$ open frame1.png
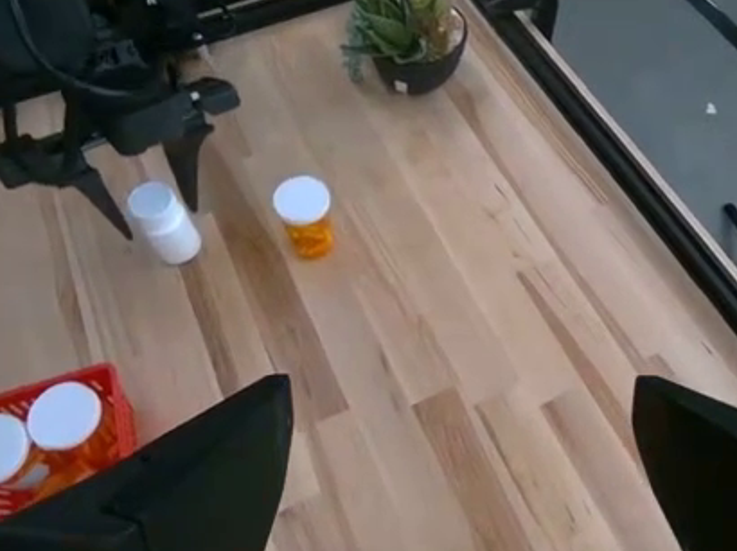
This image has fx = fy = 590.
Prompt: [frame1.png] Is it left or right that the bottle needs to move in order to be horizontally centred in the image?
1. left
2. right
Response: 2. right

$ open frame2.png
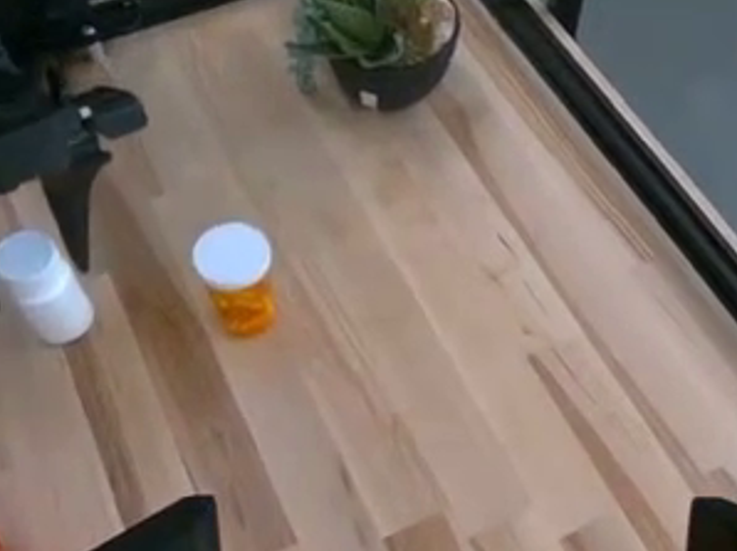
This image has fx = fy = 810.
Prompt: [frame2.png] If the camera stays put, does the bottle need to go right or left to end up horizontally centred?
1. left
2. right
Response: 2. right

